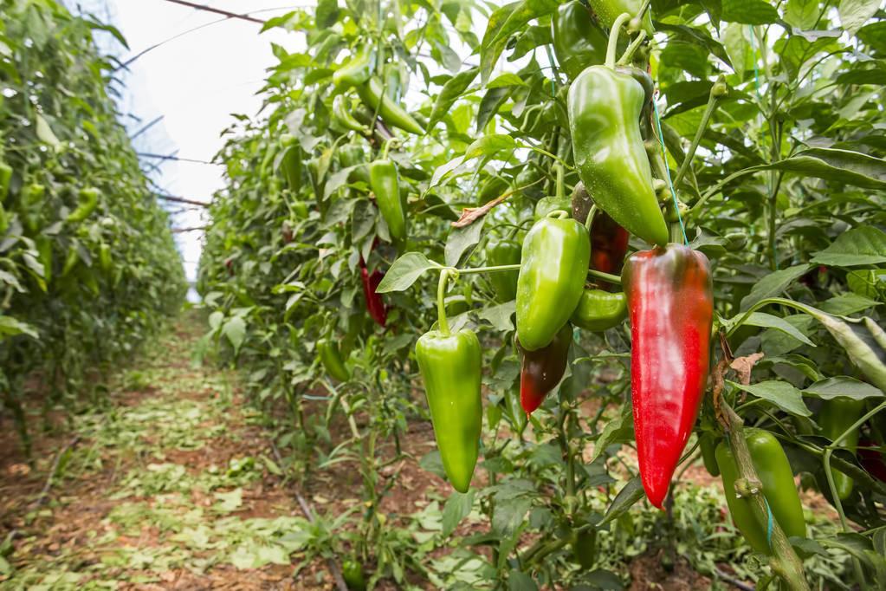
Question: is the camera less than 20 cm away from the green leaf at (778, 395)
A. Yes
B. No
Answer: B

